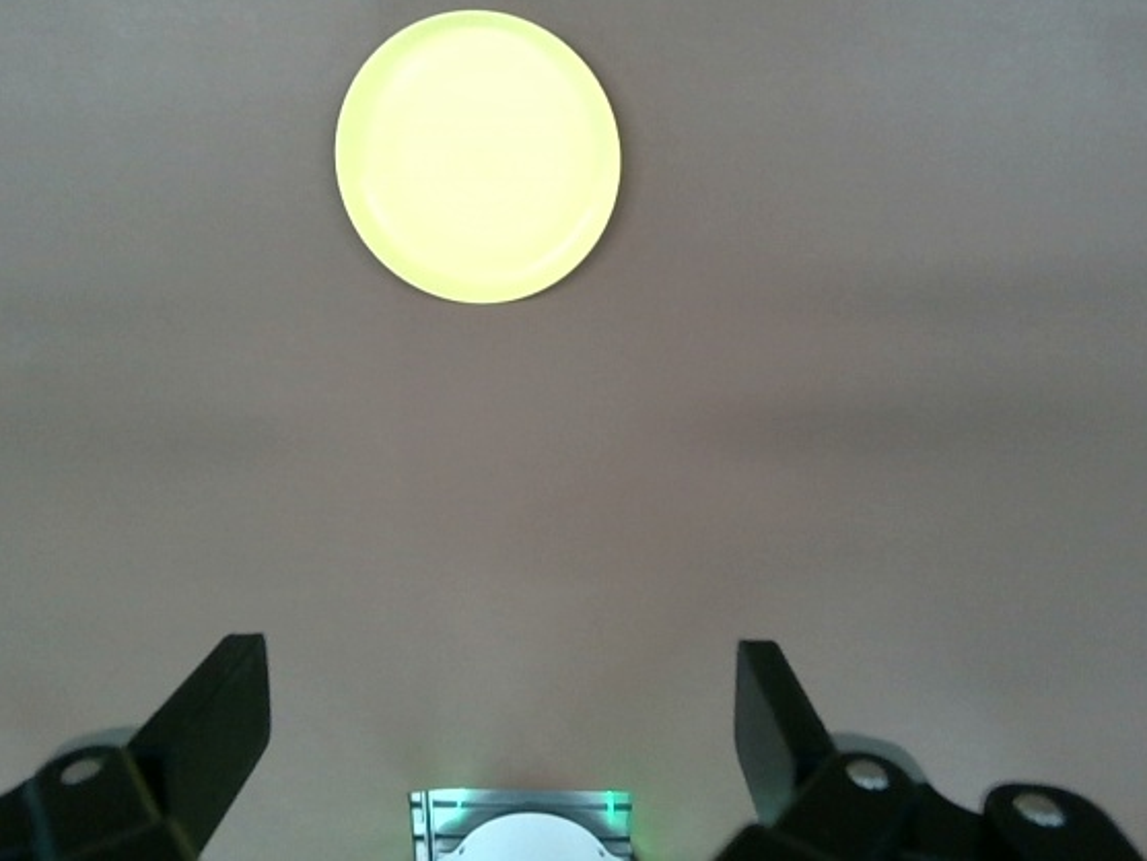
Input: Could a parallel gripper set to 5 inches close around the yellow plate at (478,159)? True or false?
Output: False
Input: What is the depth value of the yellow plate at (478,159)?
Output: About 52.9 centimetres
